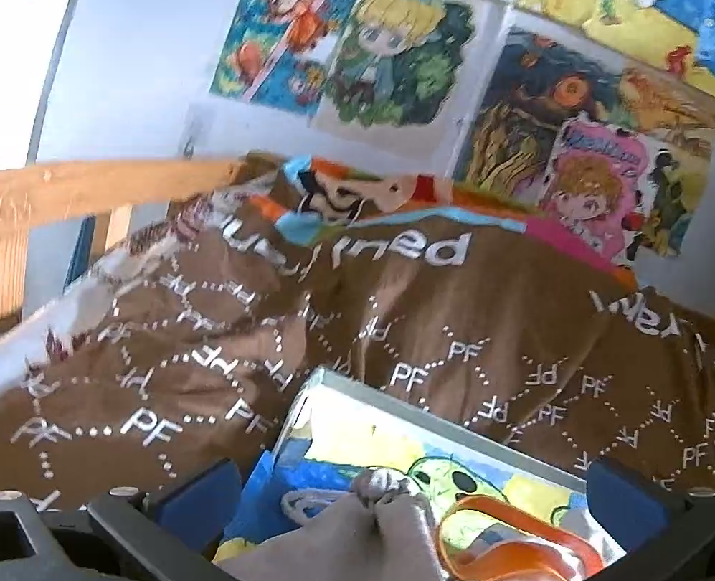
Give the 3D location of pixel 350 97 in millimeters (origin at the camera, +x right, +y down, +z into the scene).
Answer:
(-21, -394, 1052)

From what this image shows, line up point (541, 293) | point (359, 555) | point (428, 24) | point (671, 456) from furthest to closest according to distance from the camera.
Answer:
point (428, 24) > point (541, 293) > point (671, 456) > point (359, 555)

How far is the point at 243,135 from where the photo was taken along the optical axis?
1.097m

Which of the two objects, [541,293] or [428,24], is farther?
[428,24]

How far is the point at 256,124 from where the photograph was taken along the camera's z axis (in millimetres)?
1089

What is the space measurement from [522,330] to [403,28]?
2.377 feet

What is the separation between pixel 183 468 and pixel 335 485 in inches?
4.82

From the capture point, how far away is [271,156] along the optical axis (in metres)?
0.987

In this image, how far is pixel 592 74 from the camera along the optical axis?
0.971 meters

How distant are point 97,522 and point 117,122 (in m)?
1.252

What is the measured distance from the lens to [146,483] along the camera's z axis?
0.269 metres

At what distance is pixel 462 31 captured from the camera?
0.993 meters

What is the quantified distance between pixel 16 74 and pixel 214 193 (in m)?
0.891

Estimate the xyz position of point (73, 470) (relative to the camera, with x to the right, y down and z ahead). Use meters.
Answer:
(-0.157, 0.093, 0.251)

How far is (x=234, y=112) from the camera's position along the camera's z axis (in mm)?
1090

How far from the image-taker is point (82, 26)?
1.095 metres

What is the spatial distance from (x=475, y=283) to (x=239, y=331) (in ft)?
0.970

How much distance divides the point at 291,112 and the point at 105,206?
24.55 inches

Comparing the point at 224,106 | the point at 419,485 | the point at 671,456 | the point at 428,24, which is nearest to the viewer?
the point at 419,485

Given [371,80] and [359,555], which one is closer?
[359,555]

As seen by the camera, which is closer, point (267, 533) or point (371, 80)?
point (267, 533)

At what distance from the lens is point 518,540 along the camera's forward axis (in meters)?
0.268

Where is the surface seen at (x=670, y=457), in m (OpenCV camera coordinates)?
(0.353, 0.186, 0.513)
